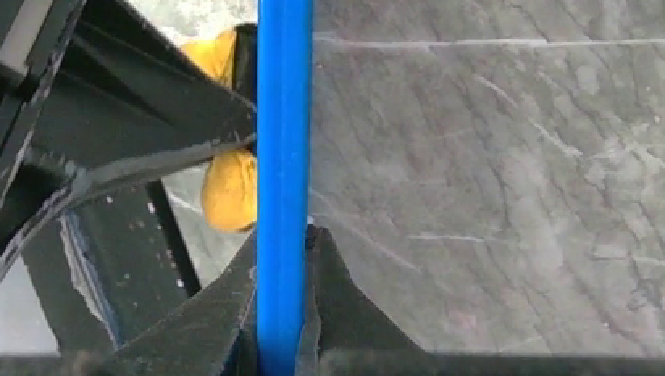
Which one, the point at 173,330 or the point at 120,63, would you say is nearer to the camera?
the point at 173,330

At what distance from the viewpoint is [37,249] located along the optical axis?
0.403 meters

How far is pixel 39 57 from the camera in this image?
177 mm

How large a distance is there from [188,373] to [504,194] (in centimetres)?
20.6

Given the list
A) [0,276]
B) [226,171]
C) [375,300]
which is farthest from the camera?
[375,300]

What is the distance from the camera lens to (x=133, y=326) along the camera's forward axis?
15.06 inches

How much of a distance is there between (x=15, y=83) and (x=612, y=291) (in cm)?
20.7

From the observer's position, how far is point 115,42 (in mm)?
224

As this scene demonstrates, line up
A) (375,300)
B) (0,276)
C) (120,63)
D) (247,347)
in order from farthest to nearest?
1. (375,300)
2. (120,63)
3. (0,276)
4. (247,347)

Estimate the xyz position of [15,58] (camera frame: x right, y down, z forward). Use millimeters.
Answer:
(-80, -33, 173)

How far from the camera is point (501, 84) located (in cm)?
25.3

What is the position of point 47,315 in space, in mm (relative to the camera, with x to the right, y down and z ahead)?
(-168, 75, 413)

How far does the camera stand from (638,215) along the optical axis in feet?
0.794

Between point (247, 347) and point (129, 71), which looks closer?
point (247, 347)

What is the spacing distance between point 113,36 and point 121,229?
16.6cm

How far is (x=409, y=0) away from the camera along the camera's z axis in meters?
0.261

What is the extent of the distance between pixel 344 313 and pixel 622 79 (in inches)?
6.91

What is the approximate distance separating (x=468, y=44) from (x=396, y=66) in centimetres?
3.0

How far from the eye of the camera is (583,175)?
247mm

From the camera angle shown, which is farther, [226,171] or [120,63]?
[226,171]

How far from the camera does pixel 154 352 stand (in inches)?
3.15

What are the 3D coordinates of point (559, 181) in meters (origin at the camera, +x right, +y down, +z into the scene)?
(0.081, -0.003, 0.252)
